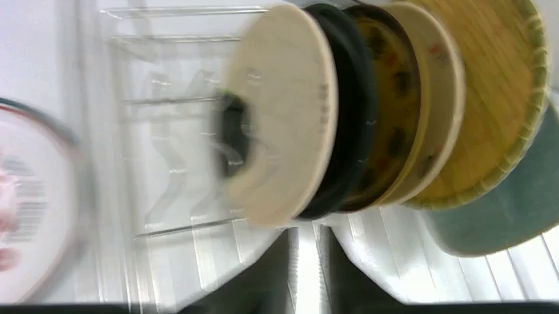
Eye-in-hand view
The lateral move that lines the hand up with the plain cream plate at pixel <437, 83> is 76mm to the right.
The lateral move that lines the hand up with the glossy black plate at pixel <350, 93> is 21mm to the right.
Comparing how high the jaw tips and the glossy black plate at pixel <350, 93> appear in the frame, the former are lower.
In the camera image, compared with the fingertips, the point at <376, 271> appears lower.
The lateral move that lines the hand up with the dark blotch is 55mm to the left.
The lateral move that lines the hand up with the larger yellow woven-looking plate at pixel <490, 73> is 115mm to the right.
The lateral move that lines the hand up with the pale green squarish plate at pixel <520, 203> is 138mm to the right.
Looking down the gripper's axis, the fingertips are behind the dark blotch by 123mm.
